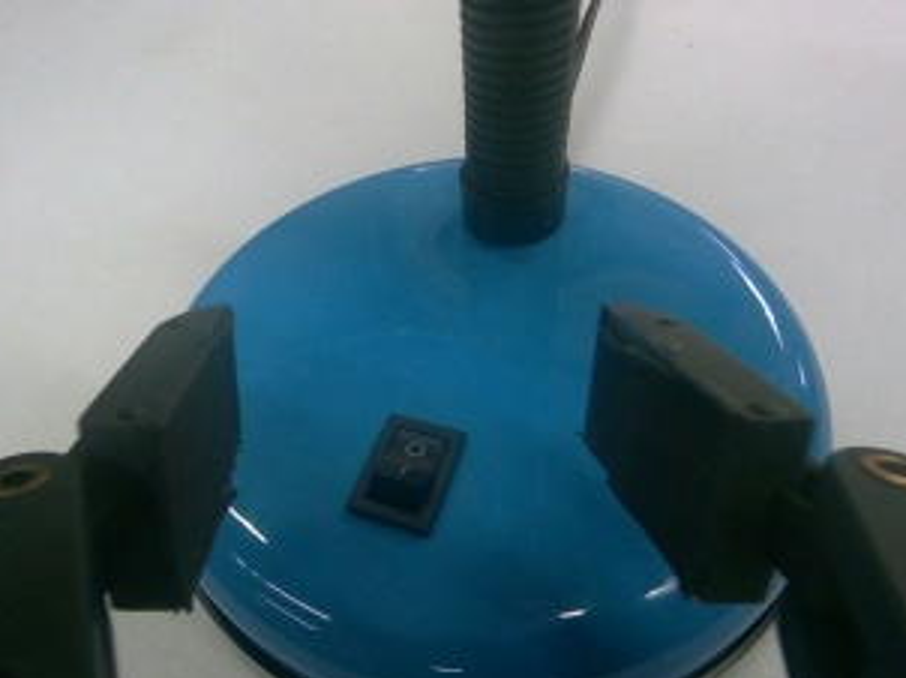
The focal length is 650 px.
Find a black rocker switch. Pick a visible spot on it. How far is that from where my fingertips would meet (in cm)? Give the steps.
Where the fingertips would meet: at (419, 397), depth ≈ 11.2 cm
Black rocker switch: at (406, 475), depth ≈ 11.4 cm
Ahead = object depth - fingertip depth = 11.4 - 11.2 = 0.2 cm
Right of the fingertips ≈ -0.2 cm
Down from the fingertips ≈ 1.4 cm
Straight-line distance = √(ahead² + right² + down²) = √(0.2² + (-0.2)² + 1.4²) = 1.4 cm
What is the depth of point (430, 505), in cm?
11.0
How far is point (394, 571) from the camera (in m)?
0.105
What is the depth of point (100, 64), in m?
0.297
